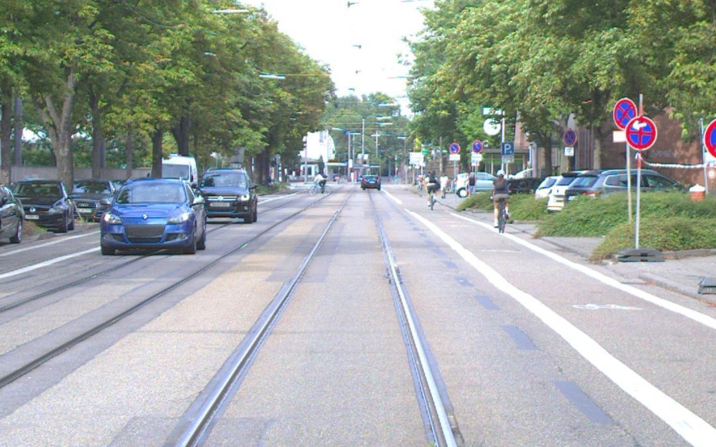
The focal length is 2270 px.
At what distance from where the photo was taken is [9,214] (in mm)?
50504

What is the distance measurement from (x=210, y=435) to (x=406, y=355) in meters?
5.98

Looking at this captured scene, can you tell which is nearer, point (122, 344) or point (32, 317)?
point (122, 344)

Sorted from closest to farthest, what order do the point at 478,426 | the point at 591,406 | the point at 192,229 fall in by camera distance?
the point at 478,426, the point at 591,406, the point at 192,229

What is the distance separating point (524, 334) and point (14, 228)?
30.1 metres

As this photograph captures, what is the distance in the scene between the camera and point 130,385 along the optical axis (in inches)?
632

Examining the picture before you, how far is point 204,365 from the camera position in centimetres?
1771

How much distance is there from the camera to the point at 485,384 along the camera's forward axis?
16.5 m

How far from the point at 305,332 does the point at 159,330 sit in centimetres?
142

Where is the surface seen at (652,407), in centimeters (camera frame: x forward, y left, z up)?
(1514, -197, -122)

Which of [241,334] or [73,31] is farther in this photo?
[73,31]

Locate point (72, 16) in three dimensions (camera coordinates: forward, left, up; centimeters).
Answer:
(5843, 736, 530)

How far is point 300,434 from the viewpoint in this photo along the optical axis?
13161 millimetres

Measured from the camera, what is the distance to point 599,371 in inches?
705

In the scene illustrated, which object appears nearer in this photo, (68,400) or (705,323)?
(68,400)

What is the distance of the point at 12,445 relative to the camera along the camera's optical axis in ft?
41.0

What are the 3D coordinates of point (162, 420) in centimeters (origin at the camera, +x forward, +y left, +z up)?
(1379, 119, -119)

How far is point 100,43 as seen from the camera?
6451 cm

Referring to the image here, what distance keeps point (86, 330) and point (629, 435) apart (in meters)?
9.54

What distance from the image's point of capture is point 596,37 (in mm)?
70407

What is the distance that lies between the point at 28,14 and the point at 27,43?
37.1 inches

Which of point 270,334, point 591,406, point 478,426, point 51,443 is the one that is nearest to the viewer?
point 51,443

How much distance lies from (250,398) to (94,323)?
784 cm
